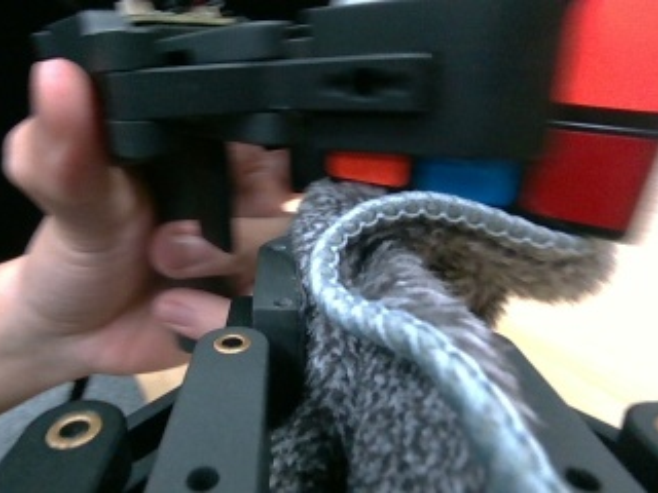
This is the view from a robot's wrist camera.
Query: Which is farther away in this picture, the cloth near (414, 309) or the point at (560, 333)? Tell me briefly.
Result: The point at (560, 333) is more distant.
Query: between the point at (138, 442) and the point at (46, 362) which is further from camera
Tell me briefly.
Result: That's the point at (46, 362).
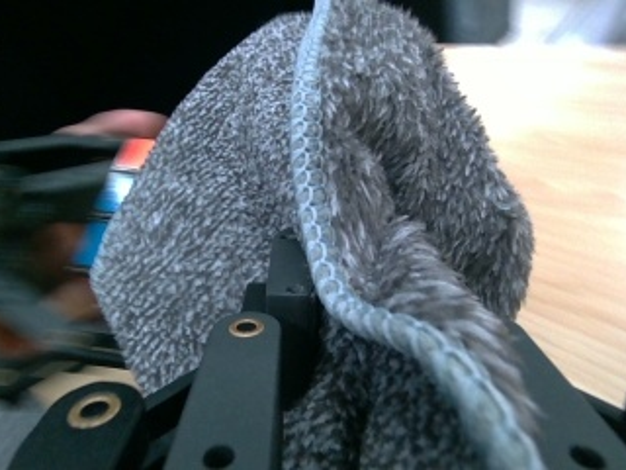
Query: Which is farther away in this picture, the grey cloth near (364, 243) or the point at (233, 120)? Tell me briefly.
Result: The point at (233, 120) is more distant.
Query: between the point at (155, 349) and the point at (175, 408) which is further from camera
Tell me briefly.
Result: That's the point at (155, 349).
